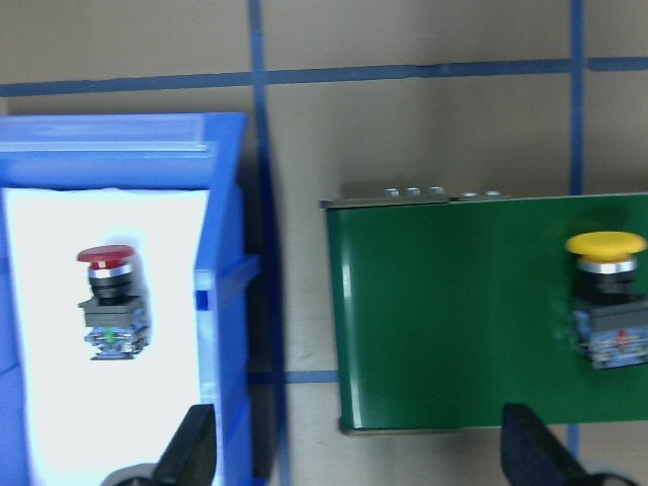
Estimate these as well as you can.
How far the fingers are from the yellow cap seen at (599,247), in cm?
Answer:
20 centimetres
how far do I still have to push forward to be even with the red button seen at (111,255)
Report lengths in cm.
Answer:
16 centimetres
Figure out whether the red button seen at (111,255) lies left or right of the hand.
Answer:
Left
How far above or below the gripper's pointing line does the red button seen at (111,255) sit in the in-hand camera, in cm?
Answer:
3 centimetres up
